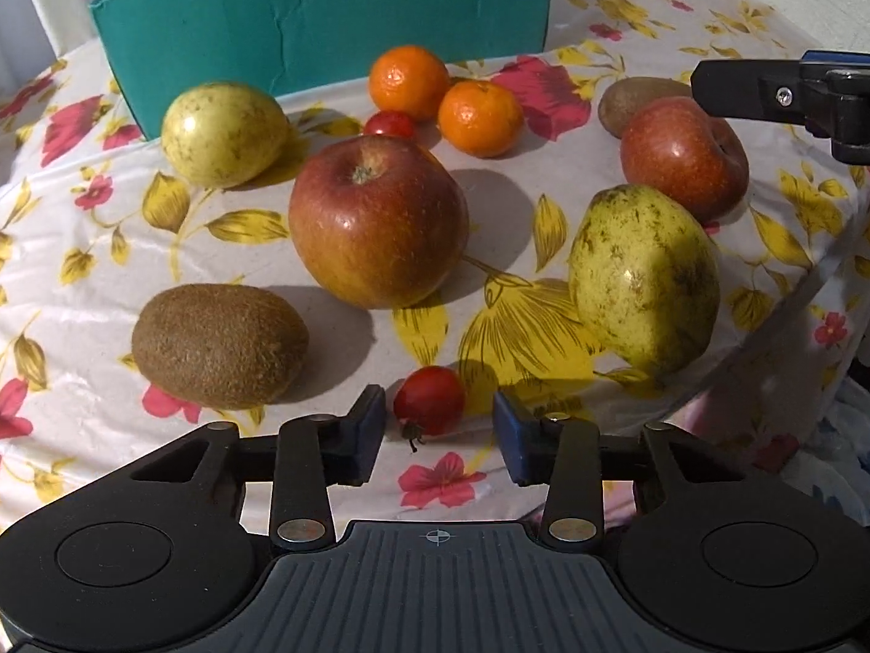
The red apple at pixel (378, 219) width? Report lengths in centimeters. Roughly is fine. ~7 centimeters
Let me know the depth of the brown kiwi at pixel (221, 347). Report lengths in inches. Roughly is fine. ~6 inches
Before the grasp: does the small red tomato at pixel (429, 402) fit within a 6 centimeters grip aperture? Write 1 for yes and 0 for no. 1
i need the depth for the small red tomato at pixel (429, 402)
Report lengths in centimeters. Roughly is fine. ~15 centimeters
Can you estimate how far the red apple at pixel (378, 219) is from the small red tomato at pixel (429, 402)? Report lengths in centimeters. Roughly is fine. ~6 centimeters
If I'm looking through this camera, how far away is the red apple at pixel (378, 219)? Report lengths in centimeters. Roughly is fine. ~15 centimeters
